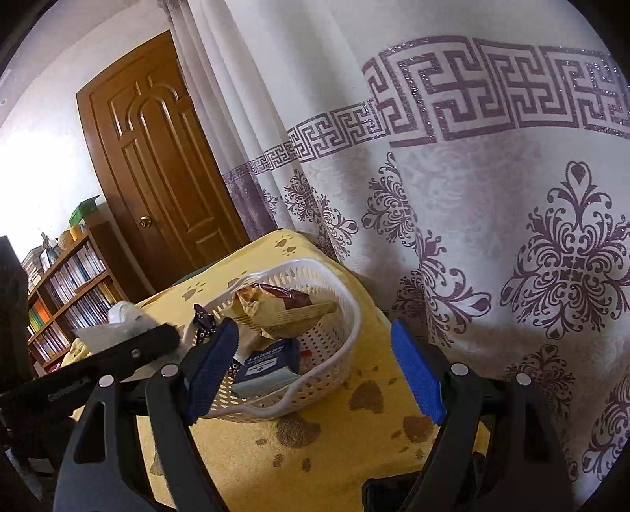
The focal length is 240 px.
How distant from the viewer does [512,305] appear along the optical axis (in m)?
0.122

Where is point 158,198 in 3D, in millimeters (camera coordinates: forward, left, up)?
(1201, 924, 355)

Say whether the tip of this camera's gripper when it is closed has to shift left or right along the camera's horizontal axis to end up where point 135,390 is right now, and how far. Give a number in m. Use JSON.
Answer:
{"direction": "left", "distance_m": 0.066}

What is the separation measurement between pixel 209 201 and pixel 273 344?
1300 millimetres

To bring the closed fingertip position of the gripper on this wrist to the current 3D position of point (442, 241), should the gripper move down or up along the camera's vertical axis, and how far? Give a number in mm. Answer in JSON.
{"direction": "up", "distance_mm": 46}

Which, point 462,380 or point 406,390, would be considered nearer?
point 462,380

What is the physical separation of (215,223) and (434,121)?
1434 mm

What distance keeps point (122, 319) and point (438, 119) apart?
8.89 inches

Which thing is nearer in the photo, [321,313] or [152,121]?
[321,313]

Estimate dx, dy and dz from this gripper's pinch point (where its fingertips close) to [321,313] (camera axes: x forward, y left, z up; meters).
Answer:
(0.080, -0.006, -0.012)

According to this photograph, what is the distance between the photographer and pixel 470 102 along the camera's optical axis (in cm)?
7.1

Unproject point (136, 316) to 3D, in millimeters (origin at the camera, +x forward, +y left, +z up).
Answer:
(137, 127, -42)

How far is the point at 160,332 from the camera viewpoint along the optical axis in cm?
12.9

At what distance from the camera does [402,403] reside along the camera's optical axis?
5.74 inches

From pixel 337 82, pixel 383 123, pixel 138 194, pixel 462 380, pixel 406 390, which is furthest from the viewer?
pixel 138 194

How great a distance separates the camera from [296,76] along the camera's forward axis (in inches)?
8.98

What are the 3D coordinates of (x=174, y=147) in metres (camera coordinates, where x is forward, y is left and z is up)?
(1.138, 0.807, 0.648)

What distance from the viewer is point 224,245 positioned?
141.6cm

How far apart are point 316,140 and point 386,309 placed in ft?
0.910

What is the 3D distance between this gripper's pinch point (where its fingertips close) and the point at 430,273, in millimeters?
80

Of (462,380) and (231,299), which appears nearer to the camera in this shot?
(462,380)

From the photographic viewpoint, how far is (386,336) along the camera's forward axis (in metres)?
0.210

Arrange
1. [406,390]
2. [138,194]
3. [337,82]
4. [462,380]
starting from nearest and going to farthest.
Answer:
1. [462,380]
2. [406,390]
3. [337,82]
4. [138,194]

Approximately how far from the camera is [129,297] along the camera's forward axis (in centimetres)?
110.0

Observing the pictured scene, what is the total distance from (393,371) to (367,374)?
2.3cm

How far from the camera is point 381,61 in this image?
3.24 inches

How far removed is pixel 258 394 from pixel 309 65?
1.111 feet
